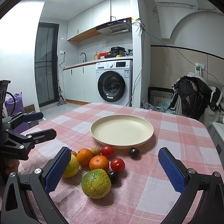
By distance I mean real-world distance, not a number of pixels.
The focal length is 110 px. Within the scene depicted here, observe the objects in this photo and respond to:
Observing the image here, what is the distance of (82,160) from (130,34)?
240.1 cm

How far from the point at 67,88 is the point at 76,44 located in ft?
4.287

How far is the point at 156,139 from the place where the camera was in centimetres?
28.4

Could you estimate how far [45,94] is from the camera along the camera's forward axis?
6.872ft

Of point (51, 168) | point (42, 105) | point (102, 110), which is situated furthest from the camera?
point (42, 105)

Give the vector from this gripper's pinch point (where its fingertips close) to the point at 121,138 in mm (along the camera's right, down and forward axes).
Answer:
(25, 30, 168)

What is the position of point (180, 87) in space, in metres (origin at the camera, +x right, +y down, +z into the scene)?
(0.689, -0.264, 0.892)

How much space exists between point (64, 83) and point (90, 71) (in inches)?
35.16

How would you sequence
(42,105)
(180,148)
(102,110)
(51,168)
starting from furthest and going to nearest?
(42,105)
(102,110)
(180,148)
(51,168)

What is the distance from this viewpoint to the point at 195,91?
2.443ft

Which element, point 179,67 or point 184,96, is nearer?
point 184,96

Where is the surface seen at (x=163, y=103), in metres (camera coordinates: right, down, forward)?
(0.944, -0.175, 1.790)

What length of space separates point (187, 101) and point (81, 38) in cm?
274.8

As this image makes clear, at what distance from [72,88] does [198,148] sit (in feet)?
7.855

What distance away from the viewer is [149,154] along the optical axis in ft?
0.741

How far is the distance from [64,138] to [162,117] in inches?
15.85

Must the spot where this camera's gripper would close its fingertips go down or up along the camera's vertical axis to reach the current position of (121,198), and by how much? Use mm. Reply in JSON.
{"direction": "down", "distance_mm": 94}

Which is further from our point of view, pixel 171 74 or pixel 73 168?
pixel 171 74

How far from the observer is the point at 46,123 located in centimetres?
40.1

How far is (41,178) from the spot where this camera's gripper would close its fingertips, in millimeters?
93

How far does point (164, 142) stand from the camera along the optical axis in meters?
0.269

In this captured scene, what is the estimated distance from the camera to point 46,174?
55mm

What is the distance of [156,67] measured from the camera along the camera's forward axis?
187.1 centimetres

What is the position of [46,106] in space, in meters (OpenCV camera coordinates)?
(-1.501, -0.149, 2.112)

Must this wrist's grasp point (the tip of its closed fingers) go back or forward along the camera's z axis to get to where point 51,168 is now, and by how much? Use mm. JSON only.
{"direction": "back", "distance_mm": 64}

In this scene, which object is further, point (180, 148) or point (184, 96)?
point (184, 96)

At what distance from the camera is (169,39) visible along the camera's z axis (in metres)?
1.530
